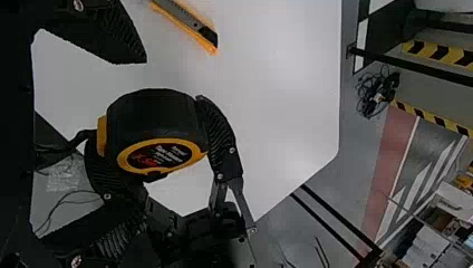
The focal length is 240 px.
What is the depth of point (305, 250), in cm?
338.4
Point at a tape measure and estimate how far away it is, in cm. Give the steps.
Position in the image: (152, 136)
Opposite edges: (97, 152), (197, 118)
Apparent span = √((197 − 97)² + (152 − 118)²) = 106 px
Physical span ≈ 6.9 cm
Distance = focal length × physical span / apparent span = 240 × 6.9 / 106 = 15.6 cm
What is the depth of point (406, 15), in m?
2.029
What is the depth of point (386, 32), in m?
2.004
